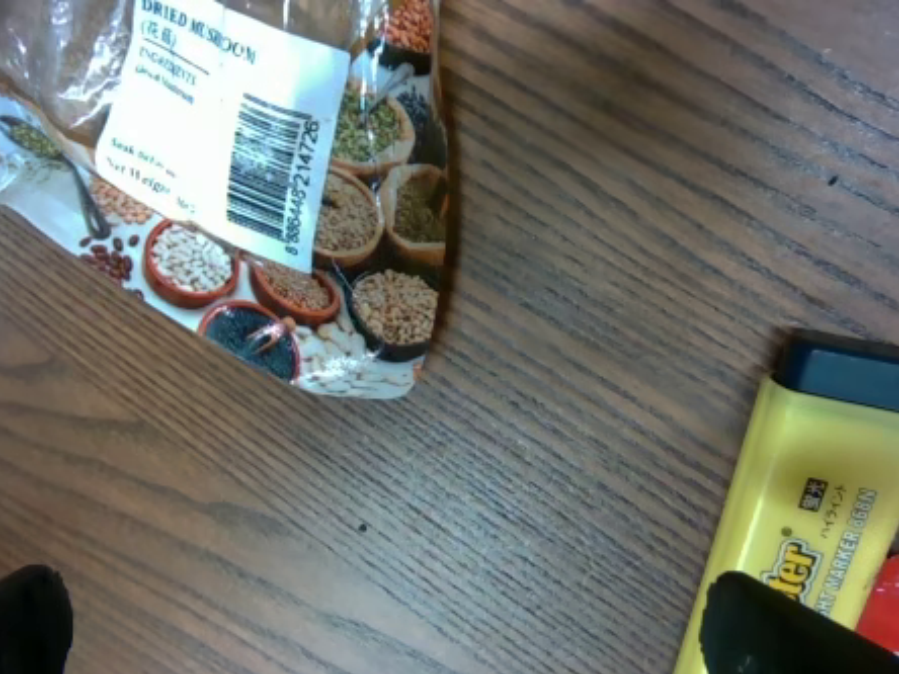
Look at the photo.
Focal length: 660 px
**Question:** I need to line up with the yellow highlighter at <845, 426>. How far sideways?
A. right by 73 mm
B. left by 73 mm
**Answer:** A

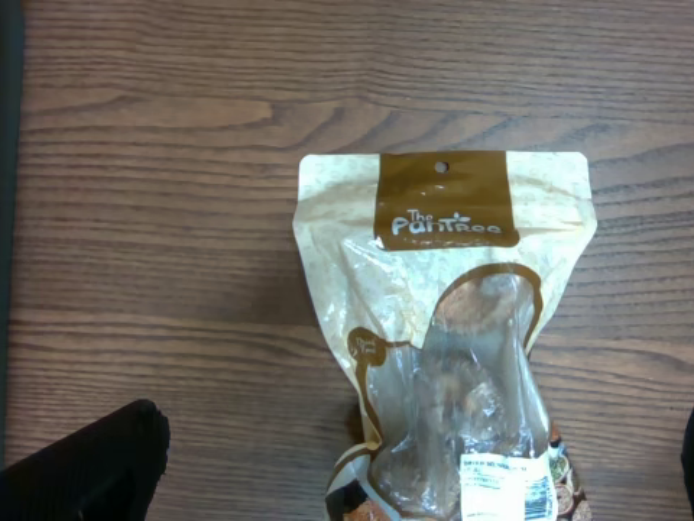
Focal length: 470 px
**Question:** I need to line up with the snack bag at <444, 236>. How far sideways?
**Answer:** right by 15 mm

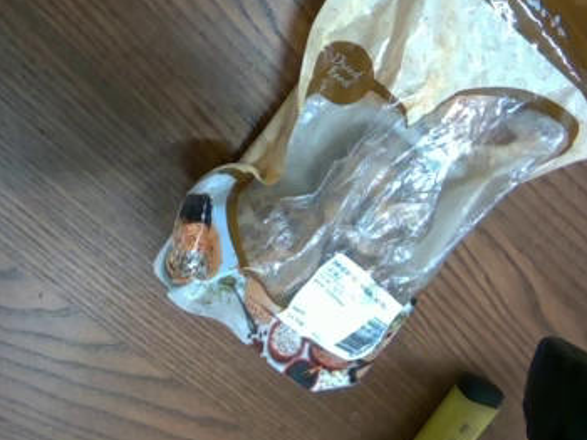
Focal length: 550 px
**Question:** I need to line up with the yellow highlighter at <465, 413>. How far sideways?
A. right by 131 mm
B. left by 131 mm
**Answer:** A

